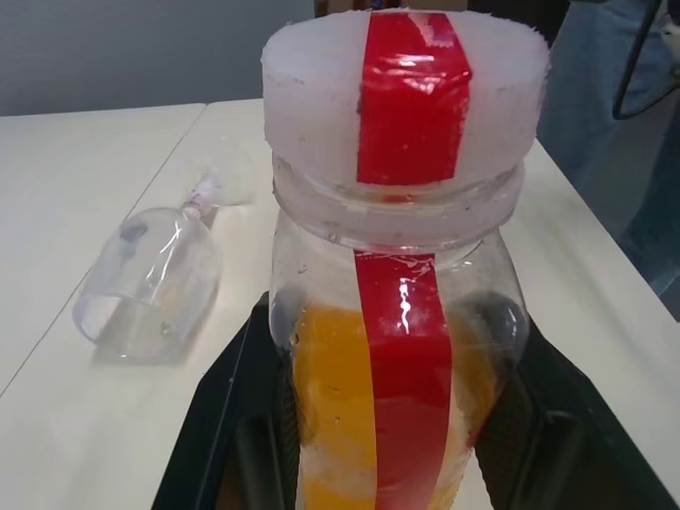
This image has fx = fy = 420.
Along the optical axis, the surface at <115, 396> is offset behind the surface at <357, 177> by 17.0 centimetres.
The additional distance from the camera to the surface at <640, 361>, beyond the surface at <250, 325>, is 15.0 centimetres.
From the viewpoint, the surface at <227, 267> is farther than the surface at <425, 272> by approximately 24.1 centimetres.
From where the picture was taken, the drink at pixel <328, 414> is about 6.5 centimetres away.
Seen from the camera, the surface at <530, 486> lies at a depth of 6.3 centimetres.
